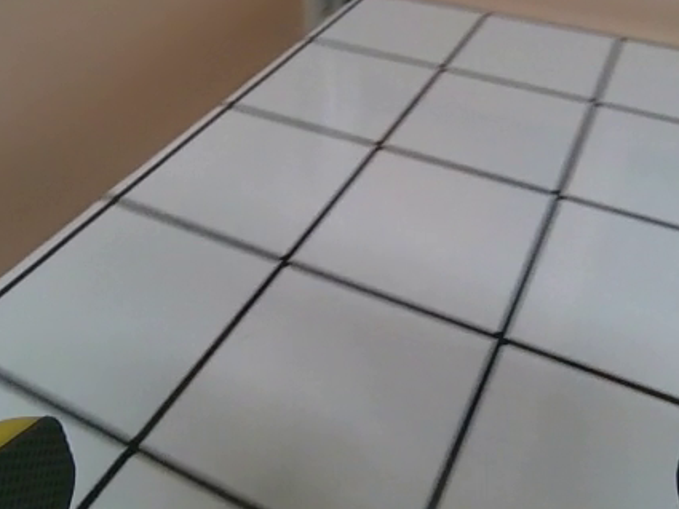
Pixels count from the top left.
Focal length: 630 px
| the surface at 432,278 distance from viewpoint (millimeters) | 276 |
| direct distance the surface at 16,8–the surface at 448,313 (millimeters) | 244 |
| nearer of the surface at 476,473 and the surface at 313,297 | surface at 476,473 |
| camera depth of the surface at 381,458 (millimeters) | 217 |
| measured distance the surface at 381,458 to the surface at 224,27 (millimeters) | 325 |
